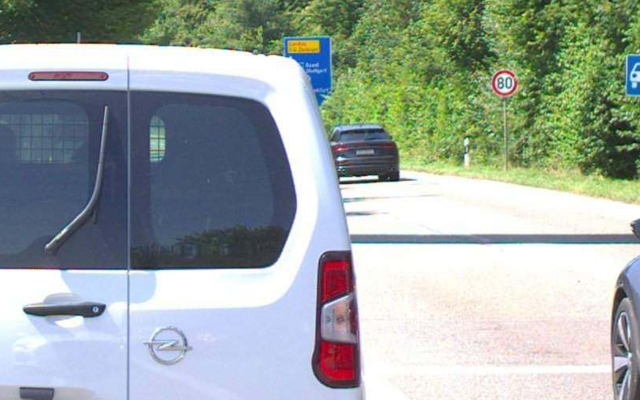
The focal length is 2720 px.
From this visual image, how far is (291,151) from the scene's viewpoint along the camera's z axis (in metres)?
8.12

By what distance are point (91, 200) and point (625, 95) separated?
5700 cm

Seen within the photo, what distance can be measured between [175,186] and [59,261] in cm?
41

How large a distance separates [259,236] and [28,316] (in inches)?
68.9

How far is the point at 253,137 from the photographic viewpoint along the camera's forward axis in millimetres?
8117

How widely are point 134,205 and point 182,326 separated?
0.40 meters

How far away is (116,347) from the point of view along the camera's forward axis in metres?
7.90

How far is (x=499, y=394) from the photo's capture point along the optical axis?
52.8 ft

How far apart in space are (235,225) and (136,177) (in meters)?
0.38

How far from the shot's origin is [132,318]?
7.92 m

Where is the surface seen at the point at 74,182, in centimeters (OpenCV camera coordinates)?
(-87, -6, 957)

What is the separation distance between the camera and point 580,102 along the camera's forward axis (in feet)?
232

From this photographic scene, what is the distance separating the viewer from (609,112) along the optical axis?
66537 millimetres

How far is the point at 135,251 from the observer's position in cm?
797

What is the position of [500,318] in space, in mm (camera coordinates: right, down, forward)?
(1495, 976, 22659)

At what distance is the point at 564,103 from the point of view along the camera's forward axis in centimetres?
7628

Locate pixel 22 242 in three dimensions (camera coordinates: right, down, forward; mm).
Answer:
(-885, 126, 8061)
